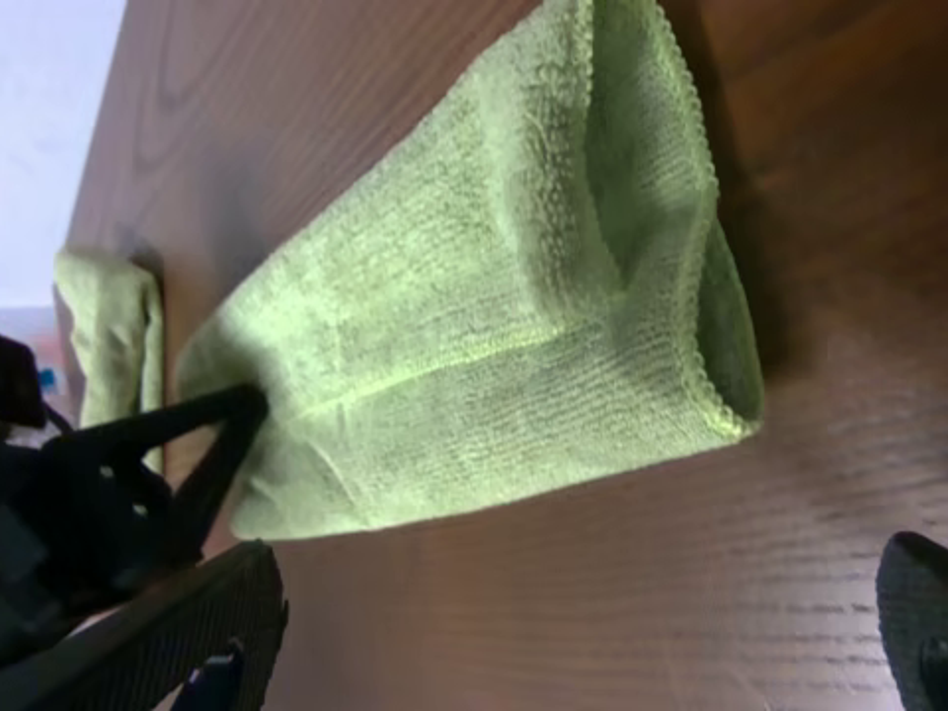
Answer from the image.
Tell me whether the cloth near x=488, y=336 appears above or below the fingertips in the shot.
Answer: above
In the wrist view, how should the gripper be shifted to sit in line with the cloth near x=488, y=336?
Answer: 22 mm to the left, 5 mm up
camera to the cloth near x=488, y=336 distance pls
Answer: 170 mm
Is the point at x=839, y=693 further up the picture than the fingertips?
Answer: no
